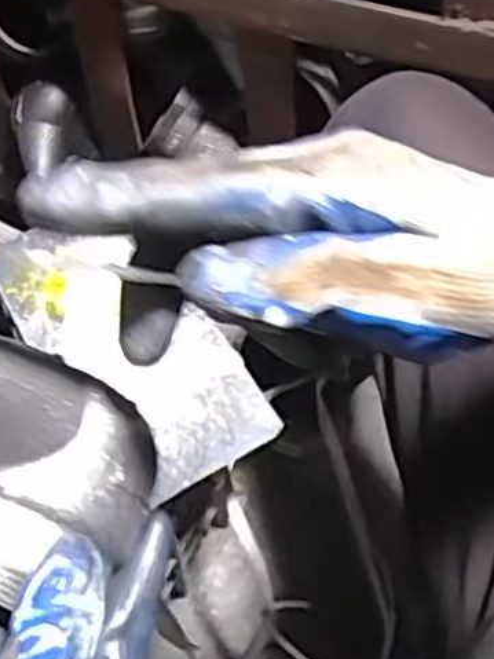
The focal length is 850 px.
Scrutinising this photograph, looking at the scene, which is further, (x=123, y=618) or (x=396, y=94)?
(x=396, y=94)

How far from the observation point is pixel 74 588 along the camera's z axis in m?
0.257

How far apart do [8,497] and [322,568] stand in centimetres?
55.0

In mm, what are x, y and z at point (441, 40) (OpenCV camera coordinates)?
(118, -176, 501)

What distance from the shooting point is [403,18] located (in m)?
0.496

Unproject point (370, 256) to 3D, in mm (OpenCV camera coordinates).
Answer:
(33, -20, 225)

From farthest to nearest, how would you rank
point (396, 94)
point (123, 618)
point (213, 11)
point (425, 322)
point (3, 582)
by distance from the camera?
point (213, 11), point (396, 94), point (123, 618), point (3, 582), point (425, 322)

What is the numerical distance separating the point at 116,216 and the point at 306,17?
0.338 m

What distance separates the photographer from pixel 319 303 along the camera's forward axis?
220 millimetres

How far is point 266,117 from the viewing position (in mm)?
628

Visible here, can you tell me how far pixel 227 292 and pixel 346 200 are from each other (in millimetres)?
42

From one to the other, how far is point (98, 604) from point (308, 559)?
545 mm

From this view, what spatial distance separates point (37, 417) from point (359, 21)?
35.0cm

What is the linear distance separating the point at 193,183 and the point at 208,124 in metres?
0.450

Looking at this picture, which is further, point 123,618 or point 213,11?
point 213,11

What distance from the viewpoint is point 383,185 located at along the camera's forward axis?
23.2cm

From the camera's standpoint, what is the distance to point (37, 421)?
0.268m

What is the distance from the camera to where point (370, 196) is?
9.06 inches

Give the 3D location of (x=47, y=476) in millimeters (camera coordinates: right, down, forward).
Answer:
(-63, 45, 276)

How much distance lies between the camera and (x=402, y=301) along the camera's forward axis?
0.744ft

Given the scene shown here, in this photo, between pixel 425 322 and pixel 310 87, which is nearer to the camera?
pixel 425 322

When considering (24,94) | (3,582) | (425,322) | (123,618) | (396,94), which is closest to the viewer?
(425,322)

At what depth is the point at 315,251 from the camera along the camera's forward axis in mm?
223
